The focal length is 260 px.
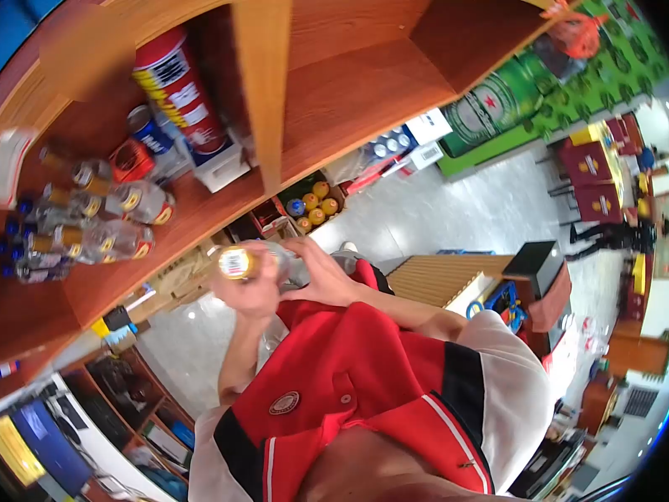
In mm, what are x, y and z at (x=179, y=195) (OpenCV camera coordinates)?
(-330, -117, 468)

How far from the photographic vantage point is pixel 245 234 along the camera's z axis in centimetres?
120.4

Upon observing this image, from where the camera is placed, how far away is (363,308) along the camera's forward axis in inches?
16.34

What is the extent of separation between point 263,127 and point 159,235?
385 mm

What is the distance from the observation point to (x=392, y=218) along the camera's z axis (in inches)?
68.34

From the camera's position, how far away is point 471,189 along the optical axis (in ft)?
6.045

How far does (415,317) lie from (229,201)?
0.421 meters

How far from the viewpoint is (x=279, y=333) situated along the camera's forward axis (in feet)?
1.766

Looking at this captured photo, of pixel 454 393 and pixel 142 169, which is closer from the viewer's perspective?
pixel 454 393

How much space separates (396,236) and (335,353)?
56.97 inches

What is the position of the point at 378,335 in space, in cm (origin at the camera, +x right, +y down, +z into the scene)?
(5.9, 11.3, 32.6)

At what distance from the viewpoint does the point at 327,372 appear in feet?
0.984

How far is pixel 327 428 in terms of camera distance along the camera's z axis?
0.622 feet

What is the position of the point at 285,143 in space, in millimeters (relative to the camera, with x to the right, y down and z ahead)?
(-104, -234, 516)

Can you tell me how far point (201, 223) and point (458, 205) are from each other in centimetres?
182.5

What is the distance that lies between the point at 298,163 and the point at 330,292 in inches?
11.32

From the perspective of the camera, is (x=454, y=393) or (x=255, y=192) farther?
(x=255, y=192)

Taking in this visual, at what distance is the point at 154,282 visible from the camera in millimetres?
681

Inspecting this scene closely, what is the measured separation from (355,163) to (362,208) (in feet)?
2.426

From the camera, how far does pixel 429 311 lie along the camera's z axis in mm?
455
